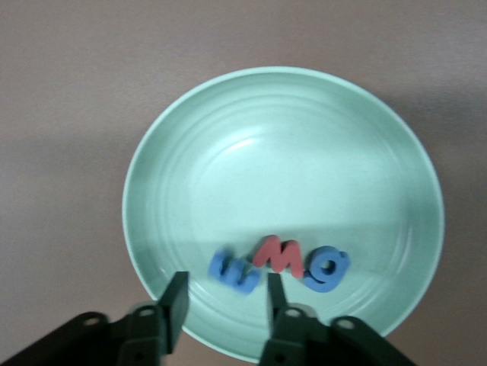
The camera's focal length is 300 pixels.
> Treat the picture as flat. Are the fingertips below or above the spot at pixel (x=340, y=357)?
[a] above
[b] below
a
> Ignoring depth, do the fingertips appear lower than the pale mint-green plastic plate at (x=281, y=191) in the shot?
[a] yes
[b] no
a
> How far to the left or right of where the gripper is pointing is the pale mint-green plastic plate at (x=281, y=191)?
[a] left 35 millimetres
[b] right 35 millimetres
b
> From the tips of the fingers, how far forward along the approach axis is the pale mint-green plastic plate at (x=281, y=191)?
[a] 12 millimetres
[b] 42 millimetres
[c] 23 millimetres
b
